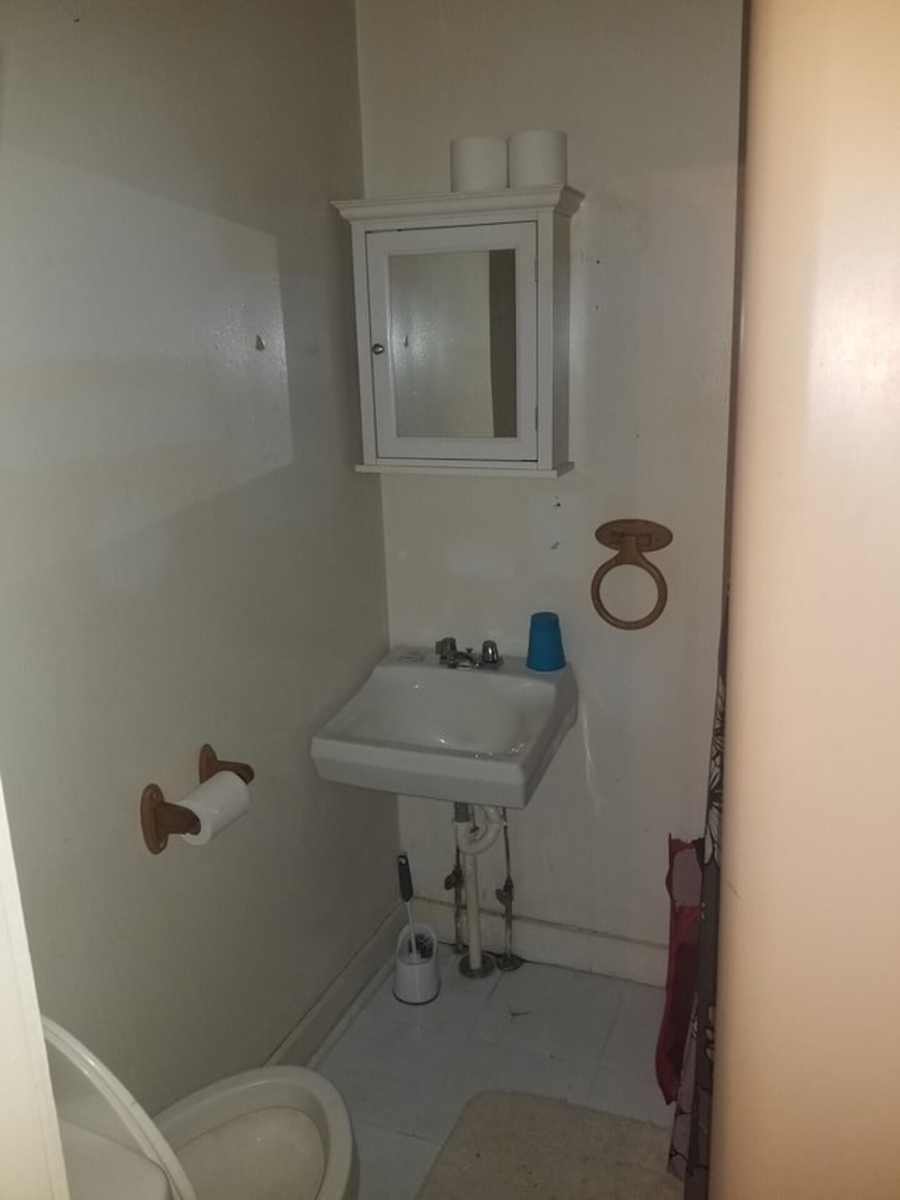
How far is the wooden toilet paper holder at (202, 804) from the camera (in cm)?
143.7
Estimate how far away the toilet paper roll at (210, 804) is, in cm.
145.1
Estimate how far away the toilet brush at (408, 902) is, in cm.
221.9
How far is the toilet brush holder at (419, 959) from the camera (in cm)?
221.9
